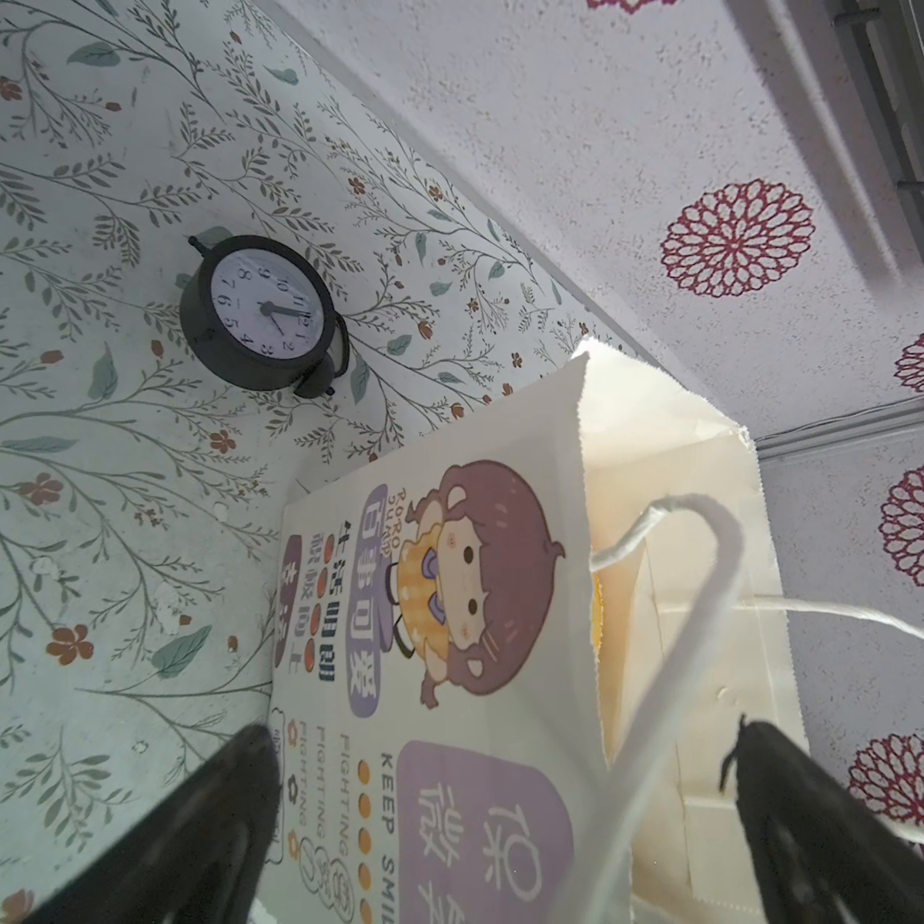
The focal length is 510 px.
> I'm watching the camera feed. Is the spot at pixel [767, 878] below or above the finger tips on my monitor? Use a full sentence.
The spot at pixel [767, 878] appears below the finger tips in the photo.
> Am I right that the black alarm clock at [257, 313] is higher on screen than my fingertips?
Yes.
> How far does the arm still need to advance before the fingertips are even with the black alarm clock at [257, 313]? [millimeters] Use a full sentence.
Looking down the gripper's axis, the fingertips are behind the black alarm clock at [257, 313] by 280 mm.
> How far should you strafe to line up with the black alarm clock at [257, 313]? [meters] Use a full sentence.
The side-to-side move that centers the gripper on the black alarm clock at [257, 313] is 0.162 m left.
